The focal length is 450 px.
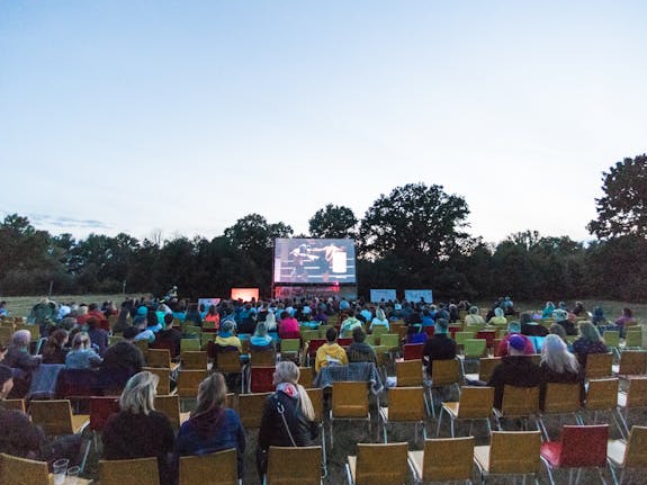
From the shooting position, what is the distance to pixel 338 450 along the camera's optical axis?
200 inches

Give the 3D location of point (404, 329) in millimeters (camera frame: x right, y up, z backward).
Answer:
(1875, -2019, -10577)

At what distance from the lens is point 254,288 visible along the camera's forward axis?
31.4m

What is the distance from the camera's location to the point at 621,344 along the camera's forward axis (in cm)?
973

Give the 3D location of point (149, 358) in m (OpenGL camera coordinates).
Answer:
(-2.79, -1.85, -7.08)

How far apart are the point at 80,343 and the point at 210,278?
28.8 meters

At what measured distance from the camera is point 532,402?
461cm

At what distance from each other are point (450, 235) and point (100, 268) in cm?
3802

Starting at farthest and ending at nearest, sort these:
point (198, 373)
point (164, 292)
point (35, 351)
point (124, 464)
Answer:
point (164, 292) → point (35, 351) → point (198, 373) → point (124, 464)

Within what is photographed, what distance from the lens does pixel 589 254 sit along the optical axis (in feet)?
105

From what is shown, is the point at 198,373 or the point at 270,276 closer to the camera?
the point at 198,373

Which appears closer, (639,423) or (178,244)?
(639,423)

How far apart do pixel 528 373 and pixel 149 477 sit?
3629mm

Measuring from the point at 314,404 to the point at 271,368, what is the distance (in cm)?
136

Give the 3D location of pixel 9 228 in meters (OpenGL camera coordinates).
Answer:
(-33.24, 1.41, -45.88)

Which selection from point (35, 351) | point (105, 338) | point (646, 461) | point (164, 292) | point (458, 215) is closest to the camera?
point (646, 461)

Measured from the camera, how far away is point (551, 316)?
39.7ft

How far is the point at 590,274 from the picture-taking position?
101ft

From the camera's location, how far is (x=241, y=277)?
33565mm

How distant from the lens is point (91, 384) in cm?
507

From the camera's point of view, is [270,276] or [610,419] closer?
[610,419]

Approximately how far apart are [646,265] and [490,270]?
10.4 metres

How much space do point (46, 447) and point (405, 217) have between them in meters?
41.5
